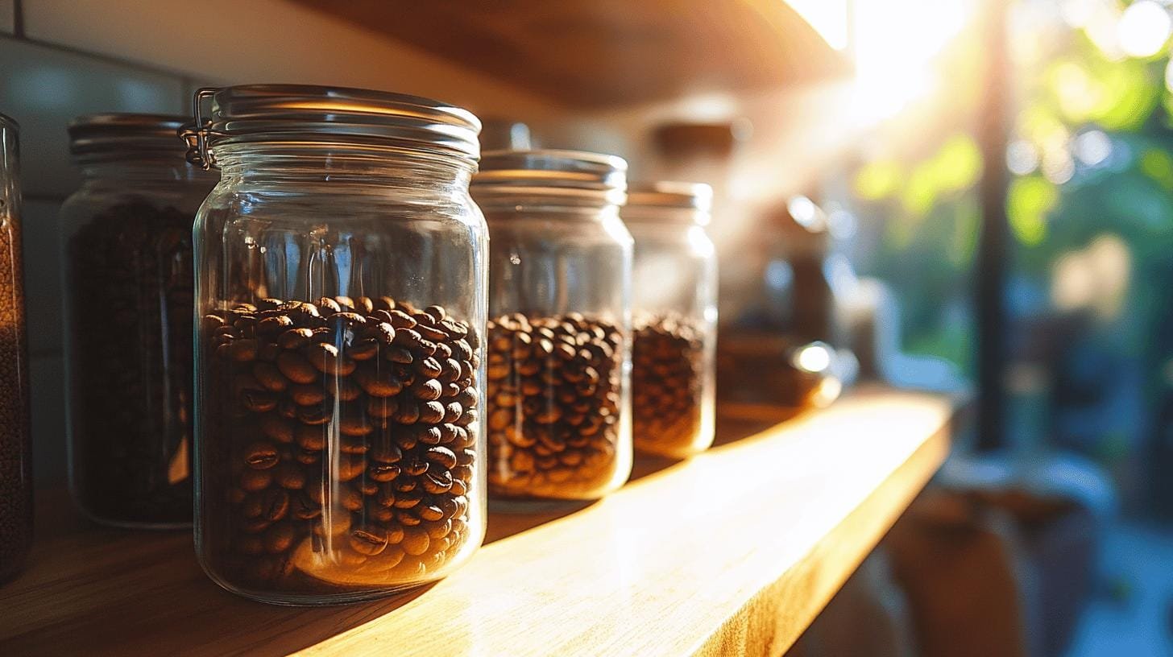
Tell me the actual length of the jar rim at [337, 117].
Maybe 9.0 centimeters.

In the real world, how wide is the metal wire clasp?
1.1 centimeters or so.

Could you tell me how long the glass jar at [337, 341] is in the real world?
My estimate is 16.9 centimeters.

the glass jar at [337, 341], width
Maybe 9.2 centimeters.

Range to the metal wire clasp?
I'd estimate 39.2 centimeters.

